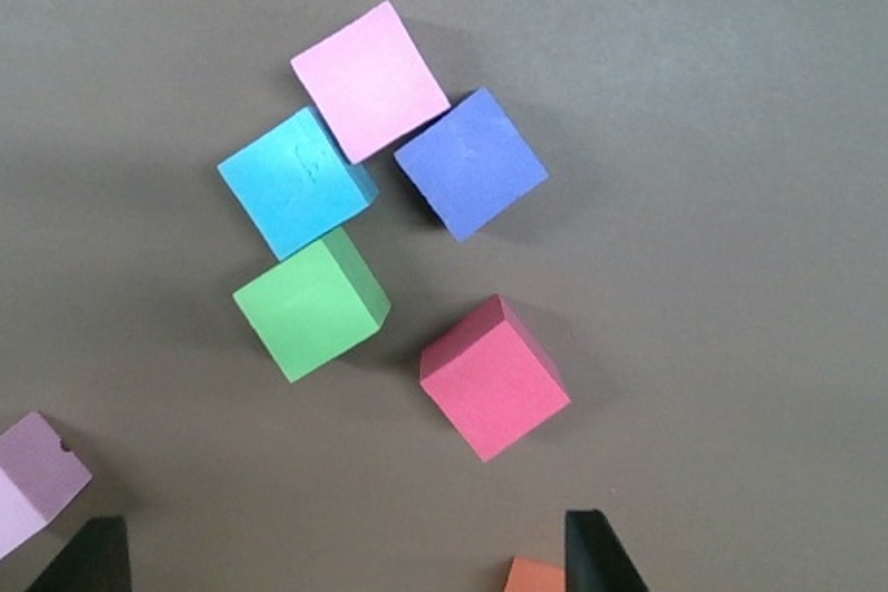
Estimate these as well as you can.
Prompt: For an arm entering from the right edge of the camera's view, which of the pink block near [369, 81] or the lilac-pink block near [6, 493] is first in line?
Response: The pink block

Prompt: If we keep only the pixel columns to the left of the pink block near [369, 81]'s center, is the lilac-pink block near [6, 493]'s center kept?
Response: Yes

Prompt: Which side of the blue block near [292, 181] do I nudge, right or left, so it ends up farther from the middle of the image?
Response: Right

